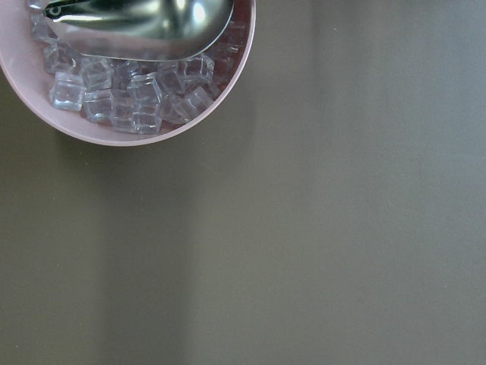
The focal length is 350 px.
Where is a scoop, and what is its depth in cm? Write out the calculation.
Location: (125, 30)
Edges: (53, 30), (223, 30)
Span in pixels = 223 - 53 = 170 px
Real span ~ 13.7 cm
Distance = focal length * real span / span in pixels = 350 * 13.7 / 170 = 28.2 cm
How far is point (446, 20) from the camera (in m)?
0.362
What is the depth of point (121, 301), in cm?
36.4
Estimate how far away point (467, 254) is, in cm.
36.4
